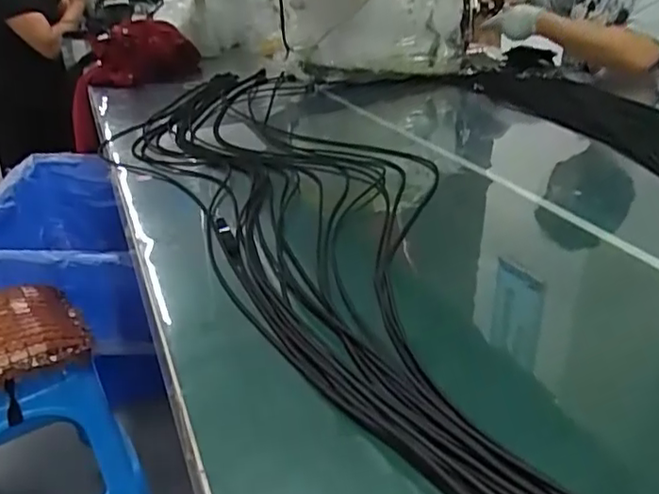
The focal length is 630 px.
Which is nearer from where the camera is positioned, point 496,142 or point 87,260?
point 87,260

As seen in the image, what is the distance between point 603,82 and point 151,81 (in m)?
1.099

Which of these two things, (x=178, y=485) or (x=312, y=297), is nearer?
(x=312, y=297)

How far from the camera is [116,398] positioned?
1.388 m

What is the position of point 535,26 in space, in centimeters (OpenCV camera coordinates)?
(48.0, -51.6, 149.6)

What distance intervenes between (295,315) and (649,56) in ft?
4.375

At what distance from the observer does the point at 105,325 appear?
1.237 m

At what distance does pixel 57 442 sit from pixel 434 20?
124.7 cm

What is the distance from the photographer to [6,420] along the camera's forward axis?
3.146ft

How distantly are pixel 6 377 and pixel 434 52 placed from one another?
3.668 ft

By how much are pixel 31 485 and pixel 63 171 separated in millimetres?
694

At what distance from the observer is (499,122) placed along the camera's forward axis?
64.78 inches

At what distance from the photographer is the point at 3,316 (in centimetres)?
99.6

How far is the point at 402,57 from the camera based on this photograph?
1.485 m

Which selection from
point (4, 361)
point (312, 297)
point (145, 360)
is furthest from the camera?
point (145, 360)

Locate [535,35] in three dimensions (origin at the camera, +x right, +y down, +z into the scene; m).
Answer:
(0.496, -0.510, 1.538)

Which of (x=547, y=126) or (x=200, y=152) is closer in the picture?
(x=200, y=152)

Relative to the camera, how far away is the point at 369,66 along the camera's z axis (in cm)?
148.0

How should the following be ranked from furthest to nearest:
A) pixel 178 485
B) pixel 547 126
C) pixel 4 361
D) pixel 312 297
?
pixel 547 126 > pixel 178 485 > pixel 4 361 > pixel 312 297

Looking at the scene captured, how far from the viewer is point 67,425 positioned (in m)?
1.350

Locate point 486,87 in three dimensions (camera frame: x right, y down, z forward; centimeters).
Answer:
(37.7, -38.6, 153.5)

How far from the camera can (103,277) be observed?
114.8 centimetres

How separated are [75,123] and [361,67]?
0.655 meters
